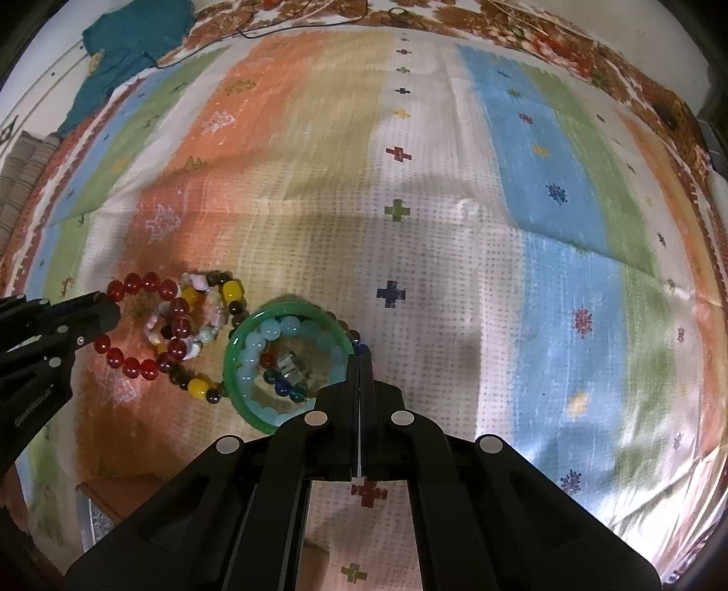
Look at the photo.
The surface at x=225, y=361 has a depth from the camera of 139 millimeters.
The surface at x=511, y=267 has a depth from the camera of 160 millimeters.
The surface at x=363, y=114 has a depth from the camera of 215 millimeters.
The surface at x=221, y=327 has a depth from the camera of 159 millimeters.
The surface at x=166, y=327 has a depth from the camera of 157 millimeters.
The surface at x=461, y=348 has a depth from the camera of 149 millimeters.
